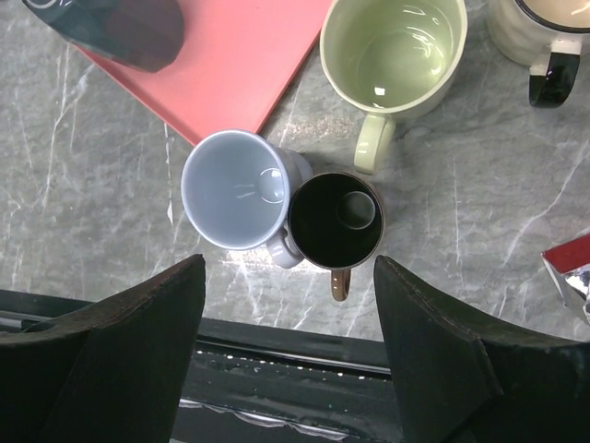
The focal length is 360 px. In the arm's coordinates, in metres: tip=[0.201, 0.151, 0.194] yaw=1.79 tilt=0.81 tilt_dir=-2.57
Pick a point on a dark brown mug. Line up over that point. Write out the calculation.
Dark brown mug: at (336, 212)
Going straight down, the gripper lands at: (369, 216)
Error right in the image ≈ -0.029 m
Error up in the image ≈ 0.003 m
Image right, in the arm's axes = (cos(yaw), sin(yaw)) = (cos(1.79), sin(1.79)) = (-0.217, 0.976)
Image up, in the arm's axes = (-sin(yaw), cos(yaw)) = (-0.976, -0.217)
Move = error right × image right + error up × image up = -0.029 × (-0.217, 0.976) + 0.003 × (-0.976, -0.217) = (0.003, -0.029) m
New position = tip + move = (0.201, 0.151) + (0.003, -0.029) = (0.204, 0.122) m
Length of the move = √(0.003² + (-0.029)²) = 0.029 m
Lined up before the move (within 0.02 m)? 0.029 ≥ 0.02, so no
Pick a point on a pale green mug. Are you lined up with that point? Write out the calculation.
Pale green mug: at (392, 53)
Going straight down, the gripper lands at: (369, 216)
Error right in the image ≈ 0.016 m
Error up in the image ≈ 0.135 m
Image right, in the arm's axes = (cos(yaw), sin(yaw)) = (cos(1.79), sin(1.79)) = (-0.217, 0.976)
Image up, in the arm's axes = (-sin(yaw), cos(yaw)) = (-0.976, -0.217)
Move = error right × image right + error up × image up = 0.016 × (-0.217, 0.976) + 0.135 × (-0.976, -0.217) = (-0.135, -0.014) m
New position = tip + move = (0.201, 0.151) + (-0.135, -0.014) = (0.066, 0.137) m
Length of the move = √((-0.135)² + (-0.014)²) = 0.136 m
Lined up (within 0.02 m)? 0.136 ≥ 0.02, so no
